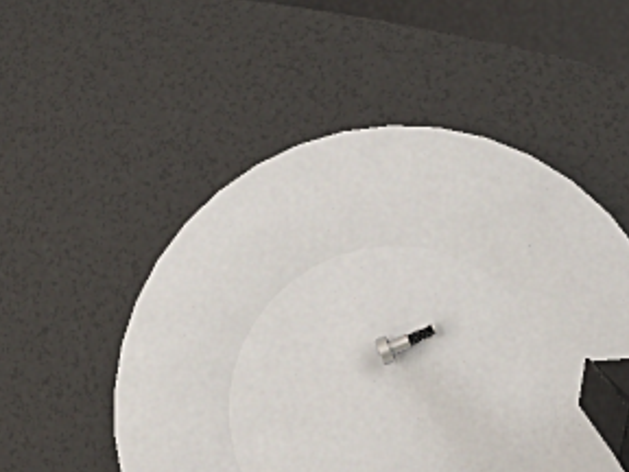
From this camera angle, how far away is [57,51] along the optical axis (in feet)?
1.172

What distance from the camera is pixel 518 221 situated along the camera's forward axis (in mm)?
258

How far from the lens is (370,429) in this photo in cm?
25.8

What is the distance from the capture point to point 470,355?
25.6cm

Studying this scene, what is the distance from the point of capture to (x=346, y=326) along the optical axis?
271mm

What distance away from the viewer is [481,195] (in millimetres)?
264

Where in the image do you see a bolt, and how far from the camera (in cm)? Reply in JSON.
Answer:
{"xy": [400, 344], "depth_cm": 25.5}

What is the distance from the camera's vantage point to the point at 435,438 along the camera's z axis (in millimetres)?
251

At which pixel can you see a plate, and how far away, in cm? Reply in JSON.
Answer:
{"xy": [411, 457], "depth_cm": 25.1}

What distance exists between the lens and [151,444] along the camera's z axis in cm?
26.8

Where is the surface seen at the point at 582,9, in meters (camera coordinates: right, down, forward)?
(0.445, -0.373, 0.980)
